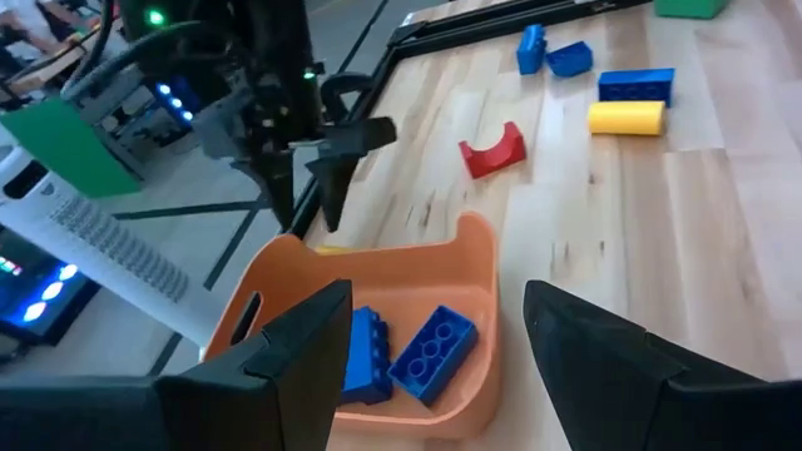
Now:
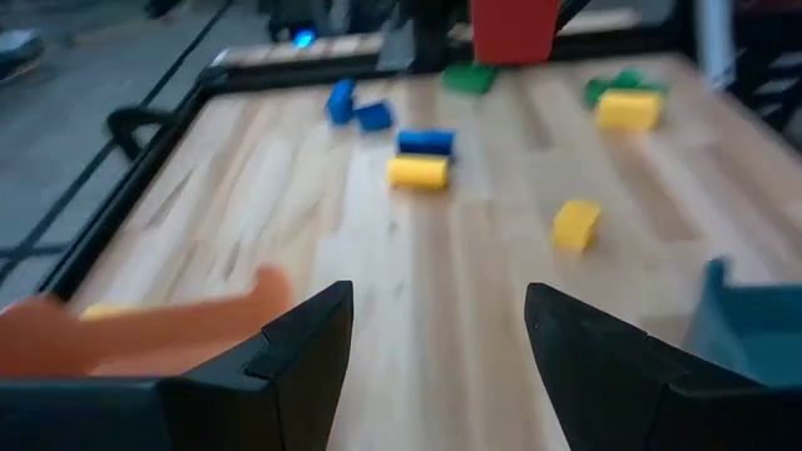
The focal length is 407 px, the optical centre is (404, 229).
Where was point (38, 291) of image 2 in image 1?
[282, 232]
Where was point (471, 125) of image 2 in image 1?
[696, 58]
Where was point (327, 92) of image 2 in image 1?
[515, 41]
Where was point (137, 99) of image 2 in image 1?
[330, 73]
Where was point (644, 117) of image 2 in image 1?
out of view
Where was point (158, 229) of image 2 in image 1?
[364, 183]
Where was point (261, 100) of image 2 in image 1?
[448, 57]
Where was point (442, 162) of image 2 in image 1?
[658, 108]
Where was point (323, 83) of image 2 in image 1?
[510, 33]
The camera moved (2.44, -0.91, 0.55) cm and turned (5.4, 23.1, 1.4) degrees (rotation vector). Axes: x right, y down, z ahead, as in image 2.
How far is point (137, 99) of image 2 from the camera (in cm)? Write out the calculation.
In image 1: (330, 73)
Lens distortion: small
Corrected for the turn = (330, 73) rotated by (-5.4, -23.1, -1.4) degrees = (138, 97)
Parallax in y = 97 - 99 = -2 px, too small to triangulate
Depth by eye ~ 267.0 cm
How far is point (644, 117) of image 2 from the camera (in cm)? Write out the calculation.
In image 1: out of view, so can't triangulate
Depth by eye ~ 47.4 cm
